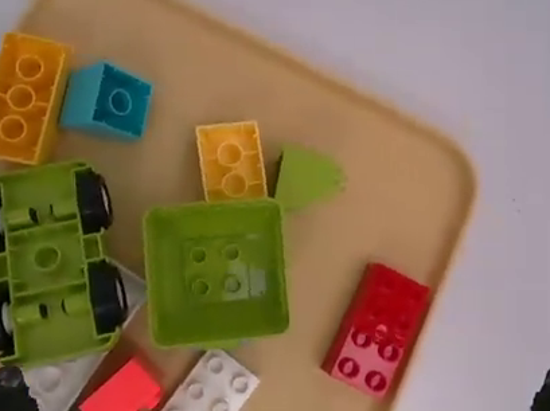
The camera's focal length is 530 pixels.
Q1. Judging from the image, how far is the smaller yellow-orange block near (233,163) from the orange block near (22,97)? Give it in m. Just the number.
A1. 0.112

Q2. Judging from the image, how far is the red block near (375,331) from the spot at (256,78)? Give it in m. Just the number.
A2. 0.155

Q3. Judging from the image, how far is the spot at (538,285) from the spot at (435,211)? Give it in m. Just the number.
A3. 0.080

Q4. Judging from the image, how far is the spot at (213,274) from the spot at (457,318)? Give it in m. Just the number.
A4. 0.148

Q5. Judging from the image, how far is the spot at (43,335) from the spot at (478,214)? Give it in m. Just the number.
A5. 0.246

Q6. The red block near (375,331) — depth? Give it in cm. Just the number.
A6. 27.4

